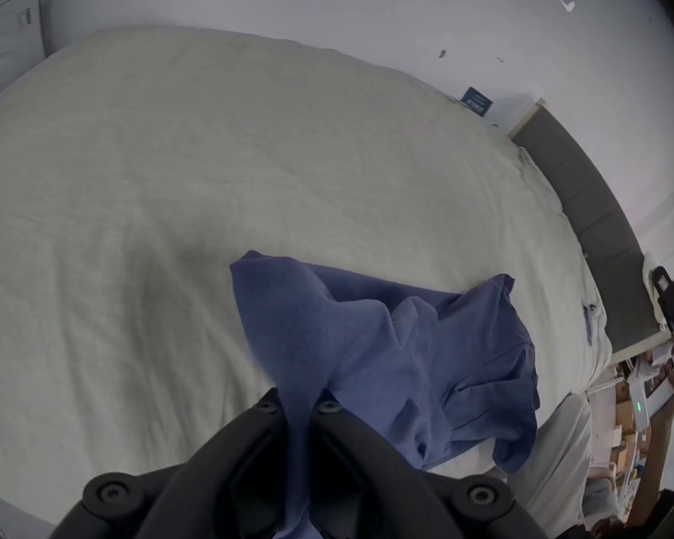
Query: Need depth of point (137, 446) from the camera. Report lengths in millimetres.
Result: 121
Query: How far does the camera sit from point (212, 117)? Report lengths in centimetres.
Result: 29.1
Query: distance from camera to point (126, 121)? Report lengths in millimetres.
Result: 229
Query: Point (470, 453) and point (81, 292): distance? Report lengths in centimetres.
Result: 46.3
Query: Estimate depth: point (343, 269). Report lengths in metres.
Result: 0.268
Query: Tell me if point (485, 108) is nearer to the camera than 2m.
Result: Yes.
